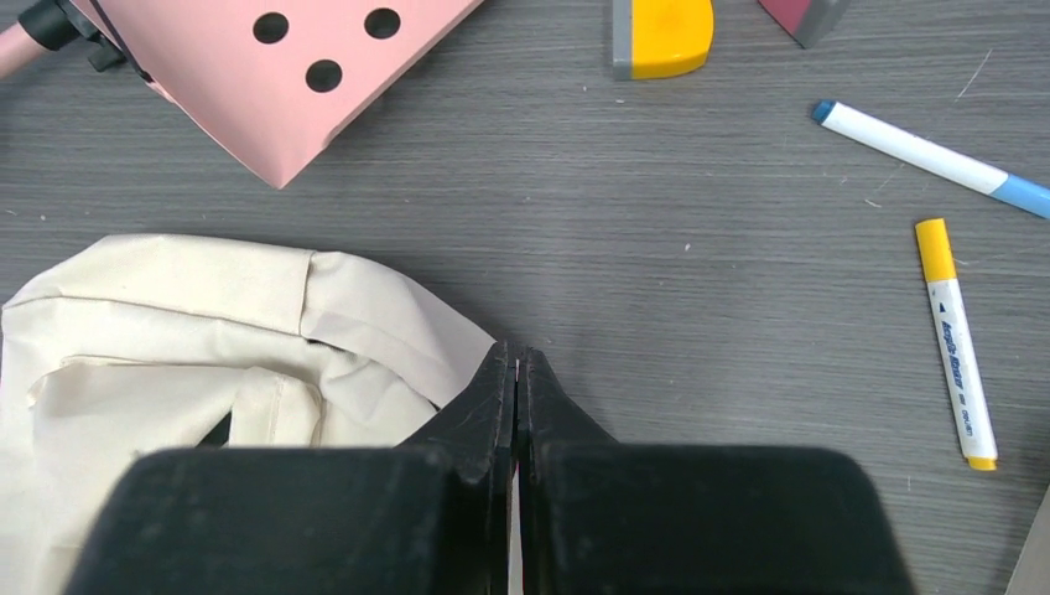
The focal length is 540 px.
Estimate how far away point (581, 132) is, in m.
0.307
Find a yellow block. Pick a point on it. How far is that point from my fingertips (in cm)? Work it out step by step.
Where the fingertips would meet: pixel (517, 360), depth: about 14.9 cm
Yellow block: pixel (663, 35), depth: about 27.9 cm
Forward = object depth - fingertip depth = 27.9 - 14.9 = 13.0 cm
Right of the fingertips: about 7.4 cm
Down from the fingertips: about -15.5 cm
Total distance = sqrt(forward^2 + right^2 + down^2) = sqrt(13.0^2 + 7.4^2 + (-15.5)^2) = 21.5 cm
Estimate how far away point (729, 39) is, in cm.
29.5
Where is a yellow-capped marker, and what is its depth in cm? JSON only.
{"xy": [954, 341], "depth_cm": 25.8}
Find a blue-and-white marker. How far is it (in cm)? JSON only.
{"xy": [923, 155], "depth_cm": 26.6}
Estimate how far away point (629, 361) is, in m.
0.294
